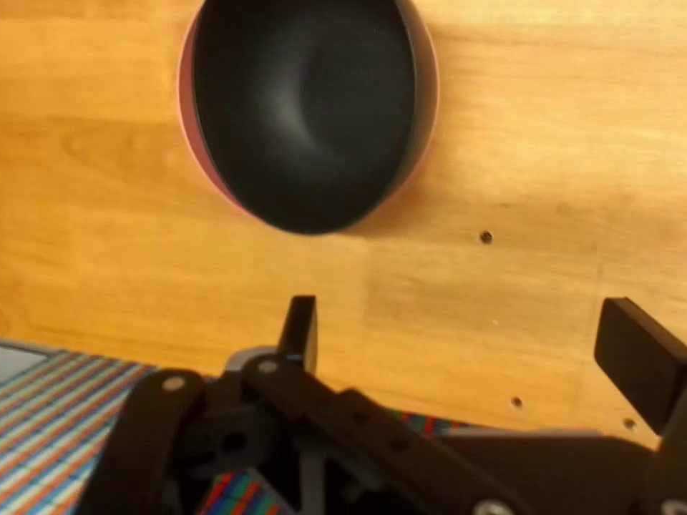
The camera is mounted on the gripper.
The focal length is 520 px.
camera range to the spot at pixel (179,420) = 9.7 centimetres
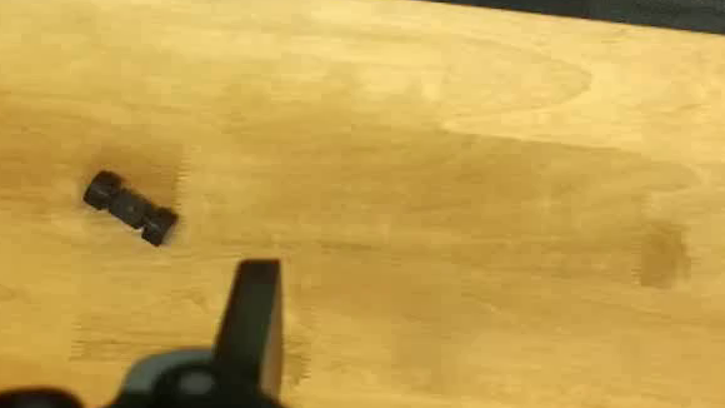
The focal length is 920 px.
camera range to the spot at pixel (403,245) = 52.3 centimetres
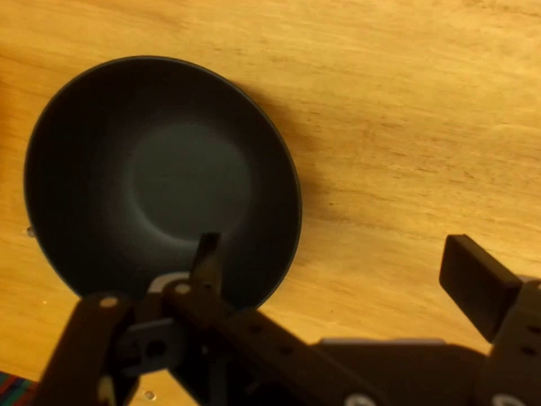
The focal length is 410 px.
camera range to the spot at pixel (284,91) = 27.7 centimetres
